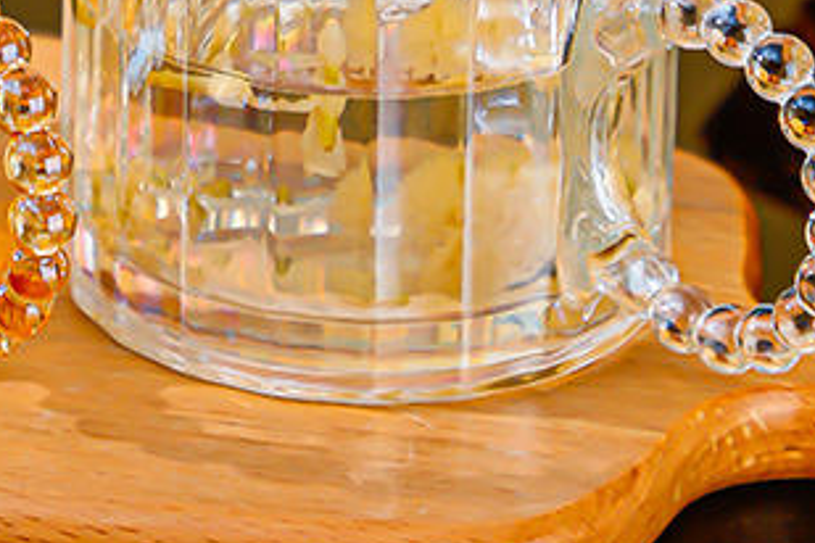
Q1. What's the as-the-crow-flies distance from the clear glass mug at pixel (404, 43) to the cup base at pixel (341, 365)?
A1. 44 mm

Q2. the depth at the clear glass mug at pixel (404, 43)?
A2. 668 mm

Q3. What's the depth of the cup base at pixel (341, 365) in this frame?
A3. 677 mm

